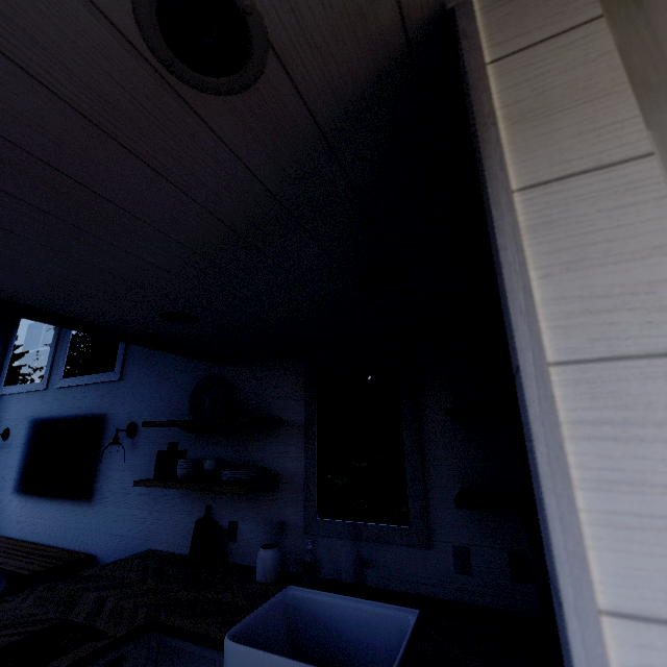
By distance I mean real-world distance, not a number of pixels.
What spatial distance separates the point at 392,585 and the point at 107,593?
1670 millimetres

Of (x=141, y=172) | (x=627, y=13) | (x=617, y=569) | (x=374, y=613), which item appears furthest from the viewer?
(x=374, y=613)

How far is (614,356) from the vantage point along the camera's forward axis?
33 centimetres

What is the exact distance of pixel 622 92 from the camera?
1.29 feet

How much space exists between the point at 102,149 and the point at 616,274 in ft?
3.39

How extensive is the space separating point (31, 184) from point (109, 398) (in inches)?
123

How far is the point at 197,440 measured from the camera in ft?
9.25

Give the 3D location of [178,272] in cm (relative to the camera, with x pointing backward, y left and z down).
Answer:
(-140, 65, -26)

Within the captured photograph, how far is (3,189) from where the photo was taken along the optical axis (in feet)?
3.01

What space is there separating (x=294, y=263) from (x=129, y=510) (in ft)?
9.64

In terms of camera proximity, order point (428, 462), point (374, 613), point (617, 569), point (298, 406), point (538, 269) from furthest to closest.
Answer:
1. point (298, 406)
2. point (428, 462)
3. point (374, 613)
4. point (538, 269)
5. point (617, 569)

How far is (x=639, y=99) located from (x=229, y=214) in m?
0.95

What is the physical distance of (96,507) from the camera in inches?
123

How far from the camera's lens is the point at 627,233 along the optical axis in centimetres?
36

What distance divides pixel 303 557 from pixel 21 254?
82.8 inches

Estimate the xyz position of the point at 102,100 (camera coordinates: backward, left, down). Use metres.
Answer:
(-0.68, 0.47, -0.48)

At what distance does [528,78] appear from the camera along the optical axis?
45cm

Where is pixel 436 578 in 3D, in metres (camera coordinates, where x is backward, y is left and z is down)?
(-1.86, -0.57, 1.37)

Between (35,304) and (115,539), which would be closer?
(35,304)

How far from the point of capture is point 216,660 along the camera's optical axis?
1.50 meters

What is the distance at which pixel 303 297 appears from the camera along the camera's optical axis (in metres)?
1.68

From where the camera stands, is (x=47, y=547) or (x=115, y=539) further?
(x=47, y=547)

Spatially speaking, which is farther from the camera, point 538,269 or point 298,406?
point 298,406
